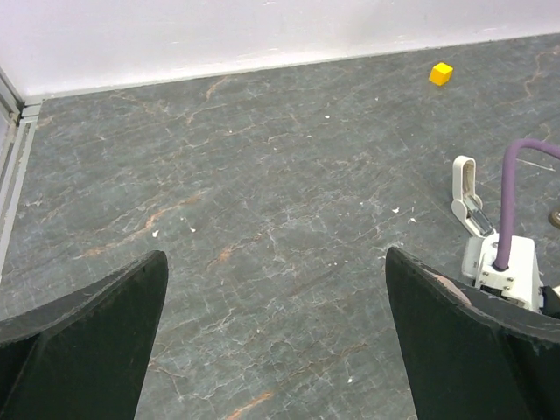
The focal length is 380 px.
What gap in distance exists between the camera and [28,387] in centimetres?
6.6

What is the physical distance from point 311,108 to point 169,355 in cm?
42.8

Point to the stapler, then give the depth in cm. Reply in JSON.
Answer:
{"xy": [466, 197], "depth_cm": 48.7}

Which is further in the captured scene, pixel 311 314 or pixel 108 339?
pixel 311 314

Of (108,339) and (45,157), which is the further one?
(45,157)

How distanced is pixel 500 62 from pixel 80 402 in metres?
0.83

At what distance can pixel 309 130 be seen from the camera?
59.4 cm

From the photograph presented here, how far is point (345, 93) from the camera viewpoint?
2.131ft

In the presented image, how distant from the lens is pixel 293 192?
0.52m

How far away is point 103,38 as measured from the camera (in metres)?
0.62

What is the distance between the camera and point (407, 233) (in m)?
0.48

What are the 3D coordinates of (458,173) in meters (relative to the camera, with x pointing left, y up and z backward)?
(-0.222, 0.045, -0.471)

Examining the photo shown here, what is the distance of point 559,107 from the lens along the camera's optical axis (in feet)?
2.06

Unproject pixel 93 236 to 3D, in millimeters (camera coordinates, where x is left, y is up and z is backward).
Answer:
(238, -34, -479)

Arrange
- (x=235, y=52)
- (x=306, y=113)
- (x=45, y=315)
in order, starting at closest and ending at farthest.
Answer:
(x=45, y=315), (x=306, y=113), (x=235, y=52)

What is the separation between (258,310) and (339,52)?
20.61 inches

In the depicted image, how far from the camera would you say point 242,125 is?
60.1 centimetres

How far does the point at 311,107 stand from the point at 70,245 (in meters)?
0.41
